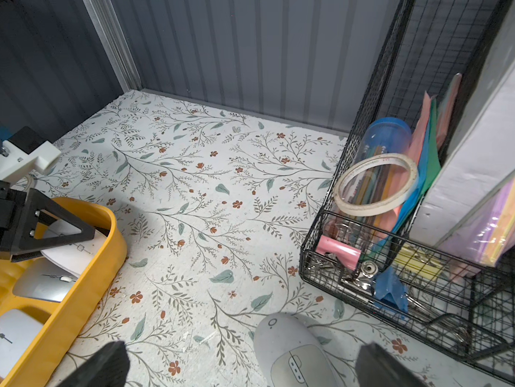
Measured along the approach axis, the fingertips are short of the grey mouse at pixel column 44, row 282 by nineteen centimetres.
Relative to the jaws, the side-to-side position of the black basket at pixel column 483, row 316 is twenty-six centimetres right.
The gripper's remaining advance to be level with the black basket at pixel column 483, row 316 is fourteen centimetres.
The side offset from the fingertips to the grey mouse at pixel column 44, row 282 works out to twenty-seven centimetres left.
